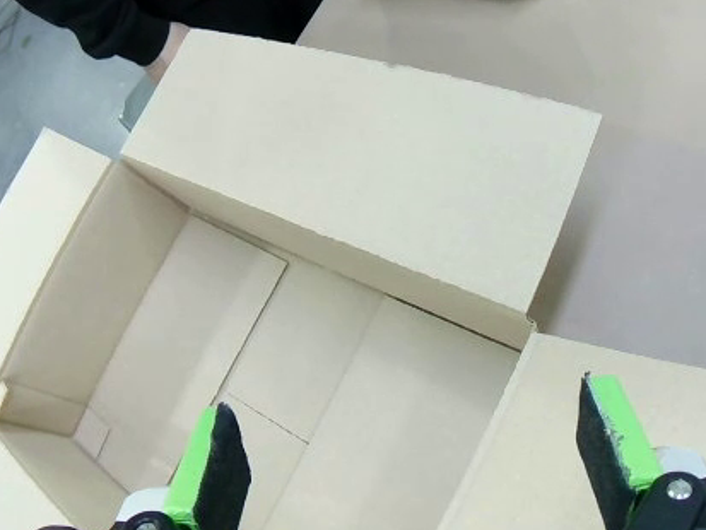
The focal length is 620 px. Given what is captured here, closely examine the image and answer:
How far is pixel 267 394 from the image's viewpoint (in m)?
0.47

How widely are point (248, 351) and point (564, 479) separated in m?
0.29

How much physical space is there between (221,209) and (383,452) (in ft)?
0.71

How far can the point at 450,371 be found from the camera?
416mm

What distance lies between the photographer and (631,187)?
0.41 metres

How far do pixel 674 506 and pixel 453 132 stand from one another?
0.29 m

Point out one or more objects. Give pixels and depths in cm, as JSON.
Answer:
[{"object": "cardboard box", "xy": [351, 173], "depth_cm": 37.4}]

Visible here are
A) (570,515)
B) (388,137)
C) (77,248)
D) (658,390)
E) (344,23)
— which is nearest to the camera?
(658,390)

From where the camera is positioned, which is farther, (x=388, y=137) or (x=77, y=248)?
(x=77, y=248)

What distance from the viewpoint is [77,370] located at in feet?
1.69

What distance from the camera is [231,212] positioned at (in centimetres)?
45.4

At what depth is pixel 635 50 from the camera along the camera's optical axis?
17.51 inches

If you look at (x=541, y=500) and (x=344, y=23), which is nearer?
(x=541, y=500)

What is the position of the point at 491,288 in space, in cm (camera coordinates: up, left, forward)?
(-1.2, -7.2, 31.8)

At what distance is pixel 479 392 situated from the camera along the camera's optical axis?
0.40m

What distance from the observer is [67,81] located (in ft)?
7.56

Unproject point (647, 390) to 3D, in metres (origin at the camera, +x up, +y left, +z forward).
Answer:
(-0.055, -0.124, 0.238)

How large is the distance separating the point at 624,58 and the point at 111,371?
1.709 ft
